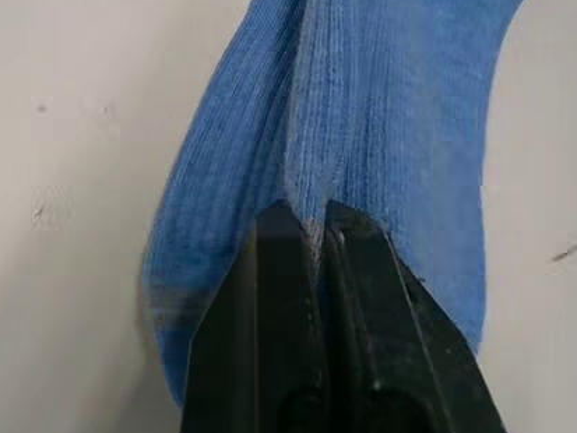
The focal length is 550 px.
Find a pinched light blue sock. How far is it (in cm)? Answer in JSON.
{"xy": [348, 92], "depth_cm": 11.4}
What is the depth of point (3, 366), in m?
0.115
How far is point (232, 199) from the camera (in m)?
0.116
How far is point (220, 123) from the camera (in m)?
0.126
